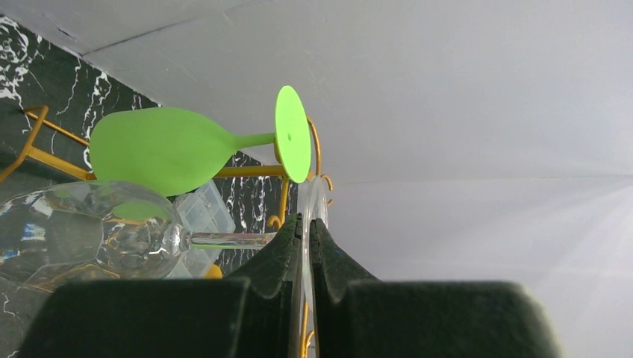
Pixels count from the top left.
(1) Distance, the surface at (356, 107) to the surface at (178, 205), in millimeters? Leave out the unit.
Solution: 353
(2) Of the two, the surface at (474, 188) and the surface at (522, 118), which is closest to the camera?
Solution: surface at (522, 118)
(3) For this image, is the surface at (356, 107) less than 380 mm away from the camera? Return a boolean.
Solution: false
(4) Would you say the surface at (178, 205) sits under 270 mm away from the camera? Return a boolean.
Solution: false
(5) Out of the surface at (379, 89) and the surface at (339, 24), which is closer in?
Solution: surface at (339, 24)
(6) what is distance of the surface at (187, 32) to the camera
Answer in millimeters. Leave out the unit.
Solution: 393
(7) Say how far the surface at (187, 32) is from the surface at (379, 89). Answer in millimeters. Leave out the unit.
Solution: 292
